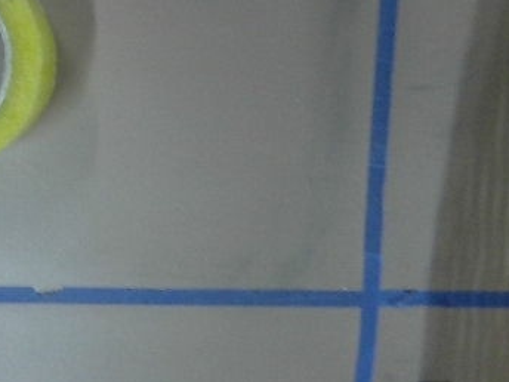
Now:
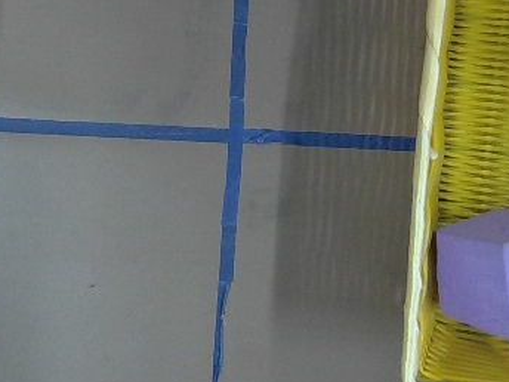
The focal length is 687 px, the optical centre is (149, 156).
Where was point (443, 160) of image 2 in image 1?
out of view
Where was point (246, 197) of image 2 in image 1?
[382, 370]
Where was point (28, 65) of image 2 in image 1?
[116, 225]
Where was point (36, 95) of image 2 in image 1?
[126, 260]
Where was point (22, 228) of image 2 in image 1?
out of view
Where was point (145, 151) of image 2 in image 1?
[261, 321]
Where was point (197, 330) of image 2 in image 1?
out of view
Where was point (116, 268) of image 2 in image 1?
out of view
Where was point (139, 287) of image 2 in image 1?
out of view
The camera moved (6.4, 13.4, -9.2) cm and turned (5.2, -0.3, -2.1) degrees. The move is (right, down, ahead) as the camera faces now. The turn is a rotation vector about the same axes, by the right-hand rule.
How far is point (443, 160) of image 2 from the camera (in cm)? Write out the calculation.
In image 1: out of view, so can't triangulate
Depth ≈ 45.7 cm
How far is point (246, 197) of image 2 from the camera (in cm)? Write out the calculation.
In image 1: (382, 370)
Lens distortion: small
Without the rotation = (382, 370) rotated by (-5.2, 0.3, 2.1) degrees = (385, 450)
Parallax in y = 450 − 197 = 253 px
Pixels from centre = 450 − 156 = 294 px
Depth = (focal length × move down − pixels from centre × move ahead) / parallax = (687 × 13.4 − 294 × (-9.2)) / 253 = (9205.8 − (-2704.8)) / 253 = 11910.6 / 253 = 47.1 cm
